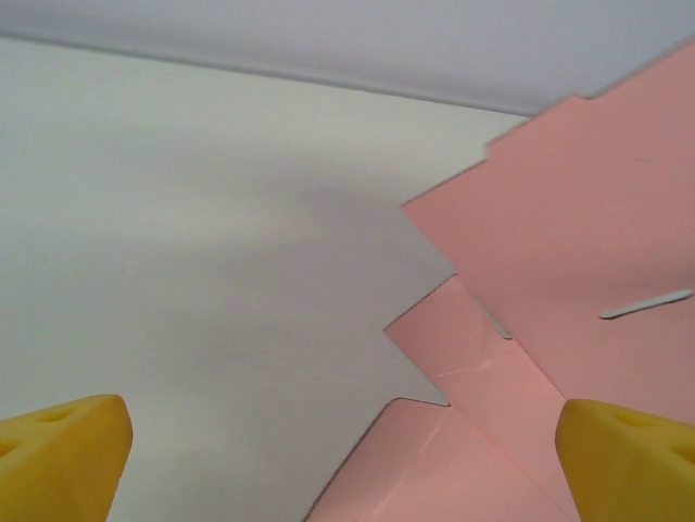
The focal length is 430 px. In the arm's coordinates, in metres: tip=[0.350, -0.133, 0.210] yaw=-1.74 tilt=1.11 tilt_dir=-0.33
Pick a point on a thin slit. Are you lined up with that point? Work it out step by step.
Thin slit: at (646, 305)
Going straight down, the gripper lands at: (245, 508)
Offset right in the picture ≈ 0.122 m
Offset up in the picture ≈ 0.056 m
Picture right, in the arm's axes = (cos(yaw), sin(yaw)) = (cos(-1.74), sin(-1.74)) = (-0.168, -0.986)
Picture up, in the arm's axes = (-sin(yaw), cos(yaw)) = (0.986, -0.168)
Move = offset right × picture right + offset up × picture up = 0.122 × (-0.168, -0.986) + 0.056 × (0.986, -0.168) = (0.035, -0.130) m
Goal = tip + move = (0.350, -0.133) + (0.035, -0.130) = (0.385, -0.263) m
Length of the move = √(0.035² + (-0.130)²) = 0.135 m
Lined up (within 0.02 m)? 0.135 ≥ 0.02, so no
